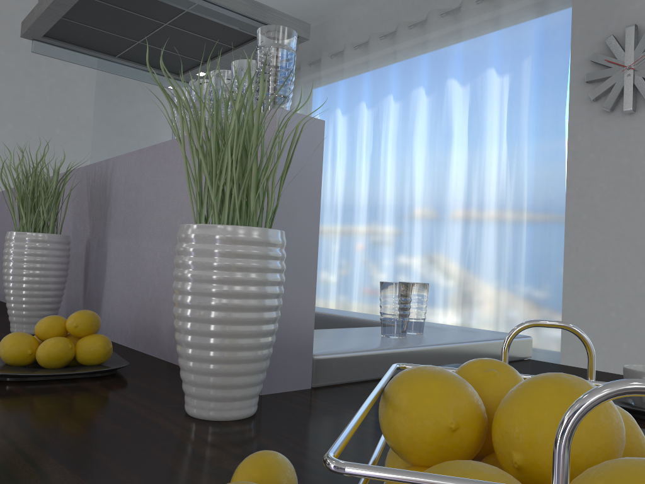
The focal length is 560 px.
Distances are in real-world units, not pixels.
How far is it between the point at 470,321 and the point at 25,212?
325cm

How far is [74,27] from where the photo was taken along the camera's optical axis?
2.44 metres

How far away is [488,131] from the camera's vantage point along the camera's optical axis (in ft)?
13.2

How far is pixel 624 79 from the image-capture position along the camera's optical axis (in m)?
3.18

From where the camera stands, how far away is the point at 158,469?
53cm

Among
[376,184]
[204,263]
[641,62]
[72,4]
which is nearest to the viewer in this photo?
[204,263]

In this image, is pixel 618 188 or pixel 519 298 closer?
pixel 618 188

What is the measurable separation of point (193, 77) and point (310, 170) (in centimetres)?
231

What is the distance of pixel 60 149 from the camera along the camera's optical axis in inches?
152

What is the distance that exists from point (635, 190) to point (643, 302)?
630mm

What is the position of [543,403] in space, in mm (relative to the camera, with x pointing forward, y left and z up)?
(237, -94, -68)

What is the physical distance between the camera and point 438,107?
4.33 m

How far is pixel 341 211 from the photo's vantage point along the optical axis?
16.5 ft

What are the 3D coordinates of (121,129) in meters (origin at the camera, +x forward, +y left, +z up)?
(5.02, 1.80, 1.01)

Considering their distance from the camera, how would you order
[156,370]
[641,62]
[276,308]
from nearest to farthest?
[276,308]
[156,370]
[641,62]

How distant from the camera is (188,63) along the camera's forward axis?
282cm

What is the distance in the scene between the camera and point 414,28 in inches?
181

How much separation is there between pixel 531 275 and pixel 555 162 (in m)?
0.74

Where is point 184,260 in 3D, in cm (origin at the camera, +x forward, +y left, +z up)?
(70, 17, -2)

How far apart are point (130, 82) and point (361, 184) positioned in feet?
7.54

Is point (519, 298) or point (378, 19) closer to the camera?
point (519, 298)

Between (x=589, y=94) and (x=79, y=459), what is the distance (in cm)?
351

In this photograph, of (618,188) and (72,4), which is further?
(618,188)
